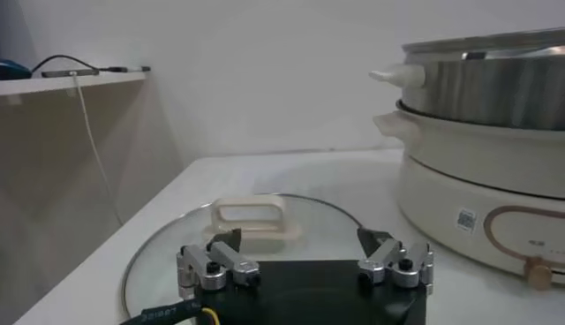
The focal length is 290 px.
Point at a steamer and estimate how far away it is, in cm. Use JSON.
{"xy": [494, 132], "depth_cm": 24.6}
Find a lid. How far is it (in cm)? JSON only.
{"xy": [257, 231], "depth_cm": 33.1}
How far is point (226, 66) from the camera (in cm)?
64.6
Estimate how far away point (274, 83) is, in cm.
64.9
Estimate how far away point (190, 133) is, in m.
0.706
